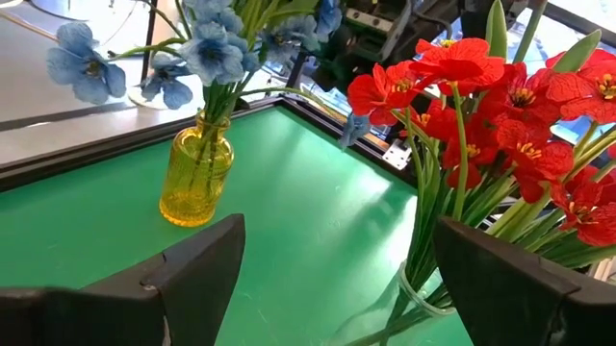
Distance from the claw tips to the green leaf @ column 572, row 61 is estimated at 5 inches.
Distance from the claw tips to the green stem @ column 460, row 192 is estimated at 4 inches.
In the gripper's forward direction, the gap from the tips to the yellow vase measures 8 inches.
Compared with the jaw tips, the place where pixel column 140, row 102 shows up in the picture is higher.
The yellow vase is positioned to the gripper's left.
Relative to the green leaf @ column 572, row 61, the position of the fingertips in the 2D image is lower.
